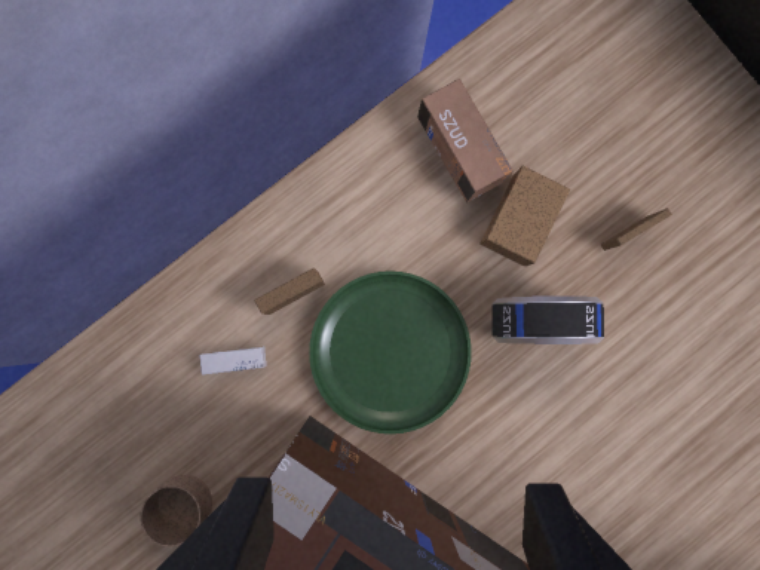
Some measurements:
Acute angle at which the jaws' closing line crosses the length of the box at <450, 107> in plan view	60 degrees
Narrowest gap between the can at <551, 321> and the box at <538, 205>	29 mm
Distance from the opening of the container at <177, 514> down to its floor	34 mm
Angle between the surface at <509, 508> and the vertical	90 degrees
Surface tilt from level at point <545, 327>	18 degrees
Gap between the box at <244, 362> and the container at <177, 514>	85 mm
